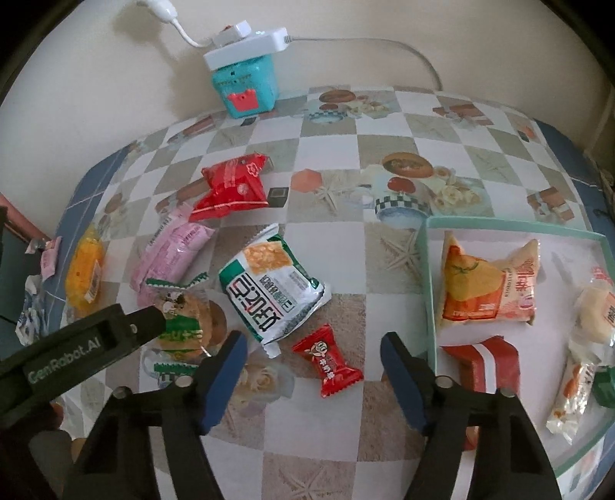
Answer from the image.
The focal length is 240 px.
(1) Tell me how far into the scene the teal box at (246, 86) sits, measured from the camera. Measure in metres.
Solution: 0.236 m
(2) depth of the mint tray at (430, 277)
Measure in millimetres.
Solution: 132 mm
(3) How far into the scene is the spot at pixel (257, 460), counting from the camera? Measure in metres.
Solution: 0.128 m
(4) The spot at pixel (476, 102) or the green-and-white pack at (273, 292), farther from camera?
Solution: the spot at pixel (476, 102)
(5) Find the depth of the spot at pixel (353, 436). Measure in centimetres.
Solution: 12.8 cm
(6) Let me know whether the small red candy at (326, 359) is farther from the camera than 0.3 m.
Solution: nope
